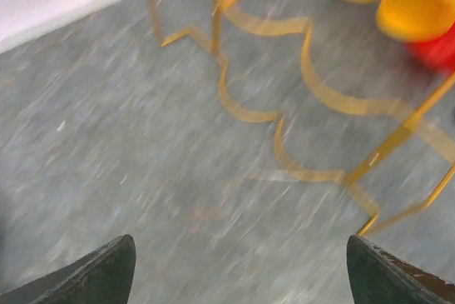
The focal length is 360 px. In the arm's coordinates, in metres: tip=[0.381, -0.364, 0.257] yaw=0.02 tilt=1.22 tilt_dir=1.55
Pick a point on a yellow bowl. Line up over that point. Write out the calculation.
Yellow bowl: at (411, 20)
Where the gripper would land: (216, 295)
Offset right in the image ≈ 0.219 m
Offset up in the image ≈ 0.309 m
Image right, in the arm's axes = (cos(yaw), sin(yaw)) = (cos(0.02), sin(0.02)) = (1.000, 0.020)
Image up, in the arm's axes = (-sin(yaw), cos(yaw)) = (-0.020, 1.000)
Move = offset right × image right + offset up × image up = 0.219 × (1.000, 0.020) + 0.309 × (-0.020, 1.000) = (0.213, 0.313) m
New position = tip + move = (0.381, -0.364) + (0.213, 0.313) = (0.594, -0.051) m
Length of the move = √(0.213² + 0.313²) = 0.379 m
Lined up to begin with (within 0.02 m)? 0.379 ≥ 0.02, so no
